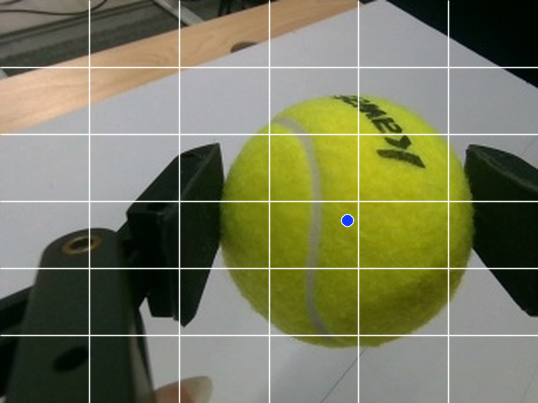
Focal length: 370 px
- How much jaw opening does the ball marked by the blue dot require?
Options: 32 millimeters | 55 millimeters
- 55 millimeters
